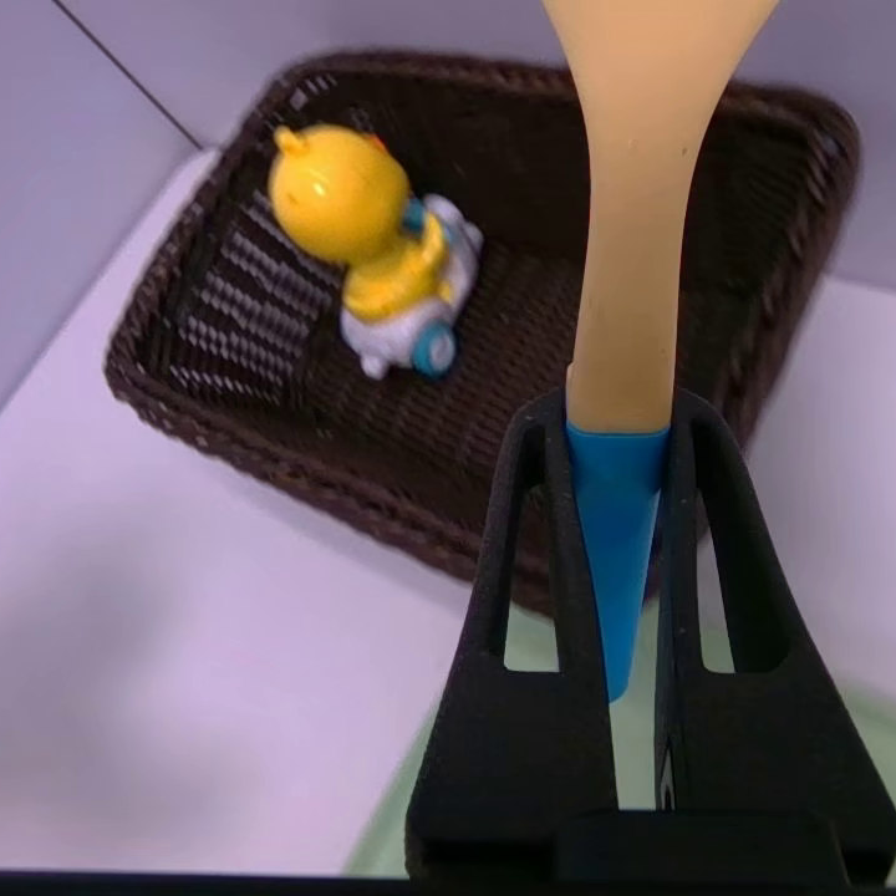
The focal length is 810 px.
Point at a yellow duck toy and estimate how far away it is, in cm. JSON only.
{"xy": [405, 240], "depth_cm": 37.1}
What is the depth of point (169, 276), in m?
0.38
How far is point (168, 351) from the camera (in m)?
0.38
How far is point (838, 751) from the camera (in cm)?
7.0
